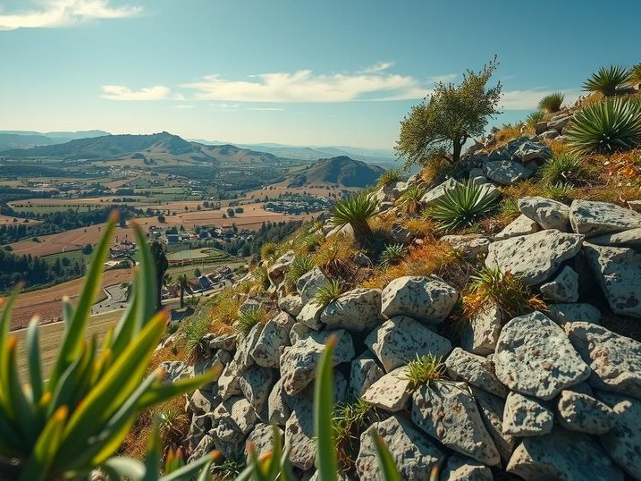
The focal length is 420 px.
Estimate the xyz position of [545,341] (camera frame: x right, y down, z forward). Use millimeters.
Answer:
(3037, 1366, 5969)

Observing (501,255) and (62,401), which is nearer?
(62,401)

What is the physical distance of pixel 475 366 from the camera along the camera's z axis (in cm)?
612

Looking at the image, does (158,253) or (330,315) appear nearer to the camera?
(330,315)

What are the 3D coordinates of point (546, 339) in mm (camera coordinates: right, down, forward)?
(3059, 1346, 5990)

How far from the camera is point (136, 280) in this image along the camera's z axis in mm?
1445

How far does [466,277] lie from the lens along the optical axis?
757 centimetres

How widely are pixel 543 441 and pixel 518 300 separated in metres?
2.03

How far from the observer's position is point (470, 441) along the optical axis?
5468 millimetres

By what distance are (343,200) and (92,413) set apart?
32.9ft

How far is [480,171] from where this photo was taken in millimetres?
11255

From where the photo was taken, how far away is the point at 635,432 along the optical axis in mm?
5181

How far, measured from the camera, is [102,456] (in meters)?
1.20

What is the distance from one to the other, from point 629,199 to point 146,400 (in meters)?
9.23

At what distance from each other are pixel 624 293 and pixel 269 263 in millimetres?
8572

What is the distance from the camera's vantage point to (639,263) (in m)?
6.61

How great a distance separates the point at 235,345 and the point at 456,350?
4758 mm

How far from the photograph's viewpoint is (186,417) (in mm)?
8561

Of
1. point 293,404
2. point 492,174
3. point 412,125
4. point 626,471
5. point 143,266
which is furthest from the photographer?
point 412,125

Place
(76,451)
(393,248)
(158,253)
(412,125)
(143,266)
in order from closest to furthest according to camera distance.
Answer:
(76,451) → (143,266) → (393,248) → (412,125) → (158,253)

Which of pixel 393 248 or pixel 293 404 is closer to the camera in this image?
pixel 293 404

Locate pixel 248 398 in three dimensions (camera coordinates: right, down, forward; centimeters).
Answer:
(-134, 292, 768)

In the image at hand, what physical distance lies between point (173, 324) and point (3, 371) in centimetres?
1606
